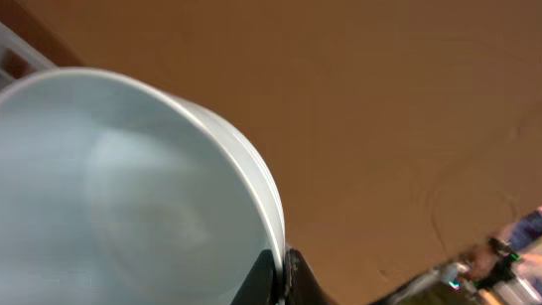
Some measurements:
Prompt: Who's closer to the camera, the light blue bowl at (113,197) or the spot at pixel (313,151)?
Response: light blue bowl at (113,197)

Prompt: Please tell me whether the spot at pixel (153,75) or the spot at pixel (192,293) is farther from the camera.
Response: spot at pixel (153,75)

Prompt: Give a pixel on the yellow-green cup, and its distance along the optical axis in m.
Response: no yellow-green cup in this image

